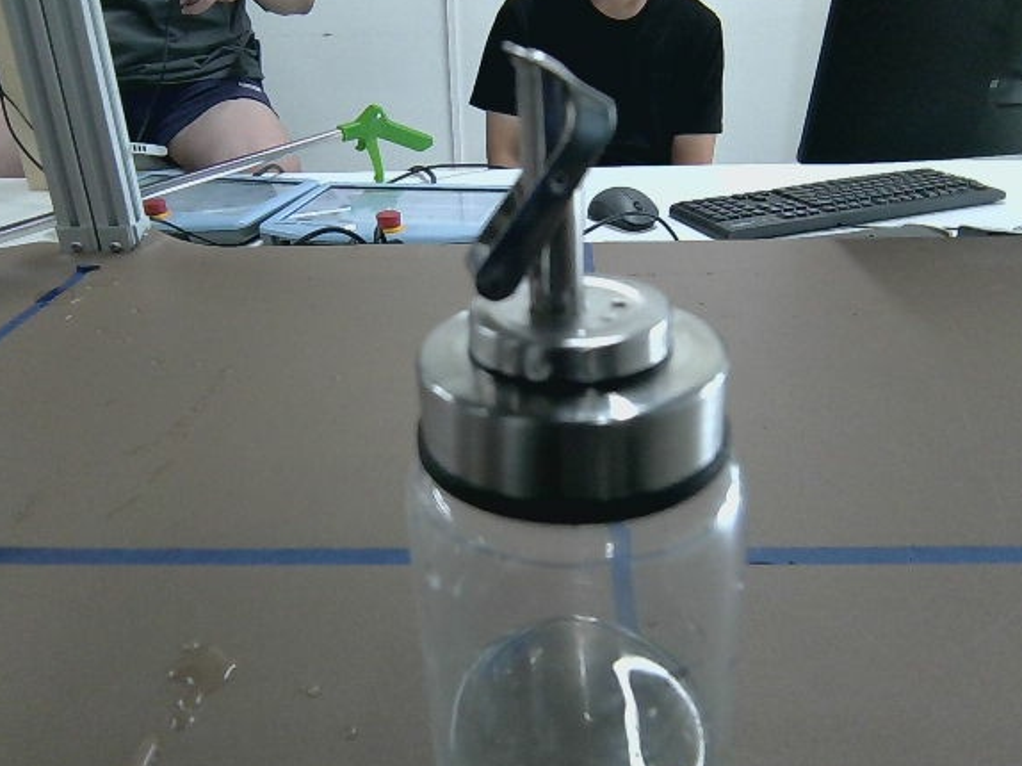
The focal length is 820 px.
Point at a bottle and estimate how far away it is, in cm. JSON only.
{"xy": [575, 496], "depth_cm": 11.6}
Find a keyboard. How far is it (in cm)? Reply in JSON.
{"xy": [850, 202], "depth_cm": 107.0}
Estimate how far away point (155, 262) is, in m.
0.670
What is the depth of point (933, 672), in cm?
28.0
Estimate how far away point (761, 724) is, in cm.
26.3
